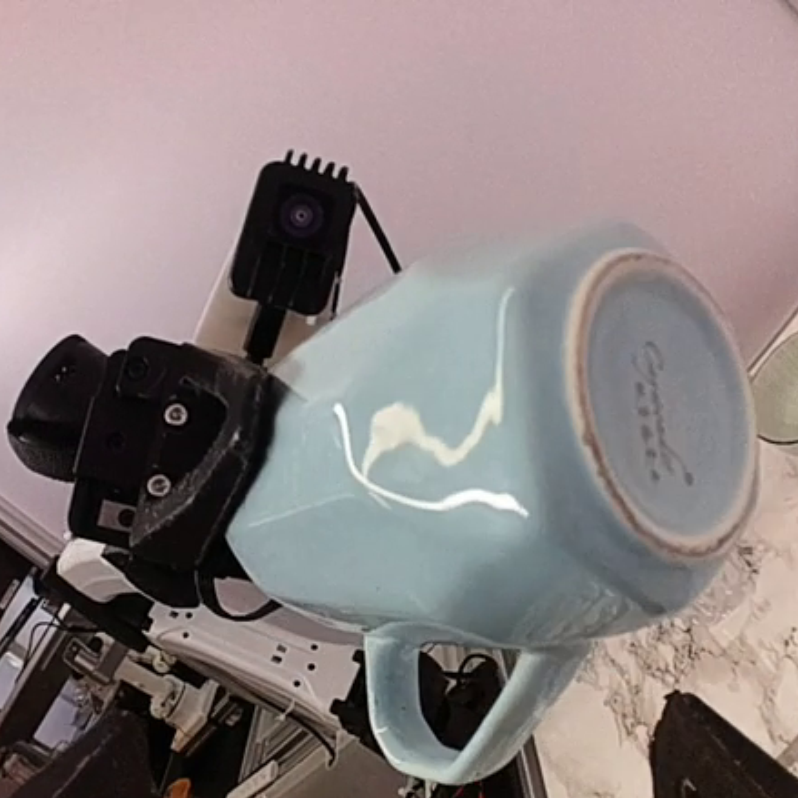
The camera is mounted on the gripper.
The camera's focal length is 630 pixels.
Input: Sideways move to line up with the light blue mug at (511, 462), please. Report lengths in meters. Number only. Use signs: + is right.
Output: 0.013
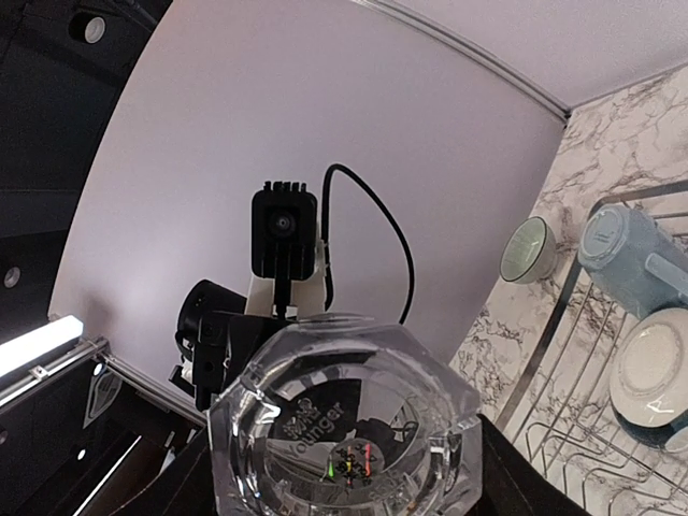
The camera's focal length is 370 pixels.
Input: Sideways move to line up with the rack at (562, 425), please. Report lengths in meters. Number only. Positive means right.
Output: 0.257
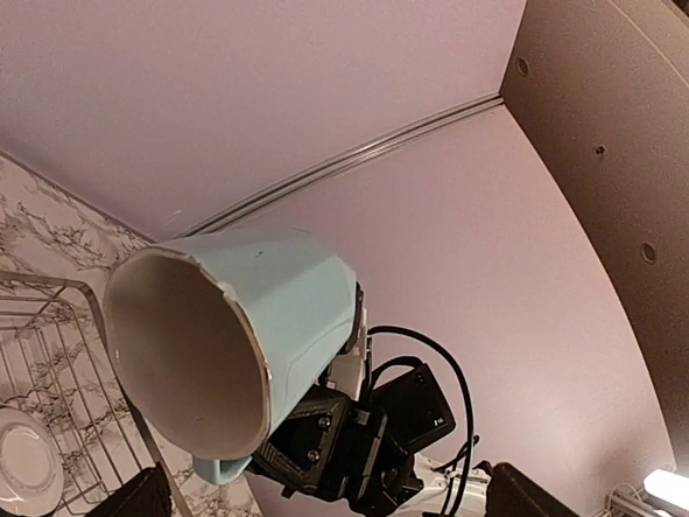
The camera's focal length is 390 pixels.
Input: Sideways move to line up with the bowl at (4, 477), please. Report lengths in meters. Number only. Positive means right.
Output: -0.233
